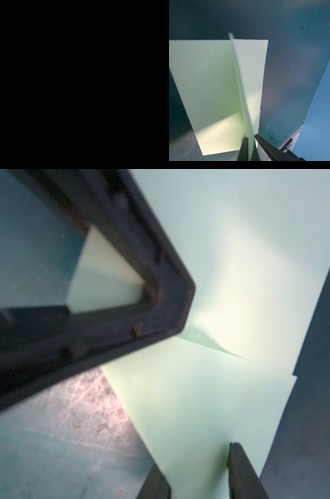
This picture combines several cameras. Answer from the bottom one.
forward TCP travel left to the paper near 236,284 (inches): 1.4
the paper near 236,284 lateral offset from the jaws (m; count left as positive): -0.020
